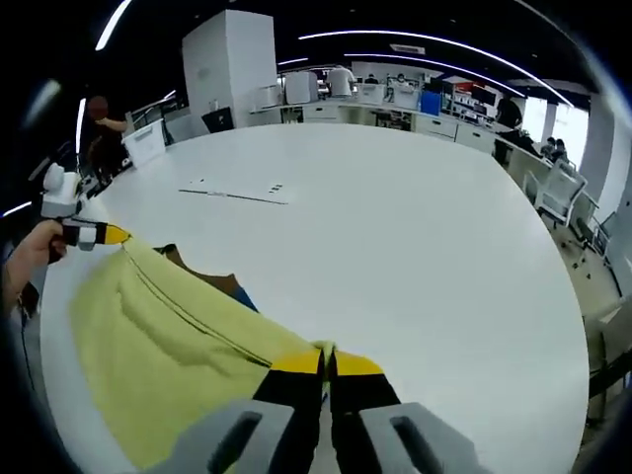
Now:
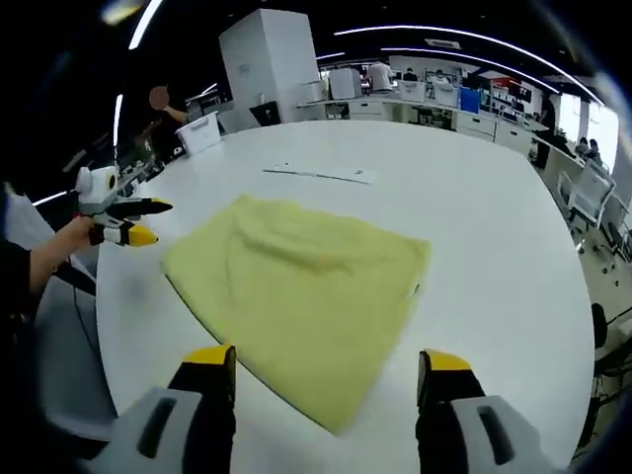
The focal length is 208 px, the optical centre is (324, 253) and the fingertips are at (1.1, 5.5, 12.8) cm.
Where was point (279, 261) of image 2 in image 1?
[149, 337]
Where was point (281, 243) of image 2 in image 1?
[151, 316]
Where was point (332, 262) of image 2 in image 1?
[194, 350]
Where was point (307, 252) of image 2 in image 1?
[172, 334]
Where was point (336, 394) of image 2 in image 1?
out of view
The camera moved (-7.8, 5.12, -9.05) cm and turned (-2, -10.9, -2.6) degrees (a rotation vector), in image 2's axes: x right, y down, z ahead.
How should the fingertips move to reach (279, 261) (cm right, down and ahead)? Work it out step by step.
Same point in image 1: (149, 337)
Lens distortion: too large to triangulate
Estimated depth ≈ 24.4 cm
Right of the camera = (x - centre x) * depth / focal length = (279 - 324) * 24.4 / 208 = -5.3 cm
Down from the camera = (y - centre y) * depth / focal length = (261 - 253) * 24.4 / 208 = 0.9 cm
From the fingertips = (right, down, depth) - fingertips = (-5.3, 0.9, 24.4) - (1.1, 5.5, 12.8) = (-6.4, -4.6, 11.6) cm
Between the fingers? no
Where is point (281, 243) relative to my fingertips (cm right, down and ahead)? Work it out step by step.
Same point in image 1: (151, 316)
Lens distortion: too large to triangulate
Estimated depth ≈ 26.6 cm
Right of the camera = (x - centre x) * depth / focal length = (281 - 324) * 26.6 / 208 = -5.5 cm
Down from the camera = (y - centre y) * depth / focal length = (243 - 253) * 26.6 / 208 = -1.3 cm
From the fingertips = (right, down, depth) - fingertips = (-5.5, -1.3, 26.6) - (1.1, 5.5, 12.8) = (-6.6, -6.8, 13.8) cm
Between the fingers? no
